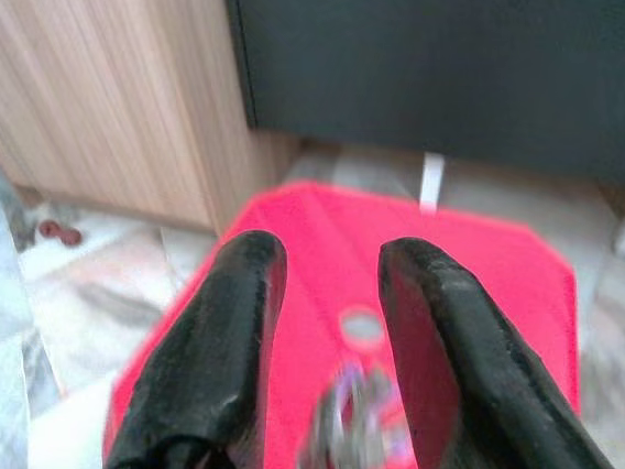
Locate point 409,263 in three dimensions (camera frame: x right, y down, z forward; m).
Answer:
(0.018, 0.005, 0.082)

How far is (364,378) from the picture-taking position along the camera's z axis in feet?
0.875

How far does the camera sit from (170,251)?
0.998 m

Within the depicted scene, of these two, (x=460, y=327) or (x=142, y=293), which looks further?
(x=142, y=293)

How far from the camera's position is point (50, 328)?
2.857 feet

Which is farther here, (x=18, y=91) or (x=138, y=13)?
(x=18, y=91)

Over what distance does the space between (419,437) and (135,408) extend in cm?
4.6

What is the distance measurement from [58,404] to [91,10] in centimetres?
63.6

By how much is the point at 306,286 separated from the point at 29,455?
26.25 inches

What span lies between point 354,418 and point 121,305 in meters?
0.773

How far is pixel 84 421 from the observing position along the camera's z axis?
739 millimetres

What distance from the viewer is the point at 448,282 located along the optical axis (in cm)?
7.1

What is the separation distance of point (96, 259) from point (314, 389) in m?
0.875

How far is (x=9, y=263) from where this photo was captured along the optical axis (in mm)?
1003

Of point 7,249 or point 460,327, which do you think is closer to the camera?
point 460,327

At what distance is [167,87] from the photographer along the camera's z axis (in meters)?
0.687

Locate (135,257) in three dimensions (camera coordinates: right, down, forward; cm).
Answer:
(-39.5, 5.0, 99.3)

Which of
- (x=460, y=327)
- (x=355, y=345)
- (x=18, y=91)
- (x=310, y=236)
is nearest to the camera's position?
(x=460, y=327)

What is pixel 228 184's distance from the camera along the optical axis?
2.921ft

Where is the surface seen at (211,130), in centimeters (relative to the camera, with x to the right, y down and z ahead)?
(-18.1, -18.6, 79.8)

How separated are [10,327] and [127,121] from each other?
1.577ft

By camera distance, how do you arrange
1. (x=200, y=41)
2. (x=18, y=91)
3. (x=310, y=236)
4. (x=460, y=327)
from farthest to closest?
(x=18, y=91)
(x=200, y=41)
(x=310, y=236)
(x=460, y=327)

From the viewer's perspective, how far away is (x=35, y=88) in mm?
797
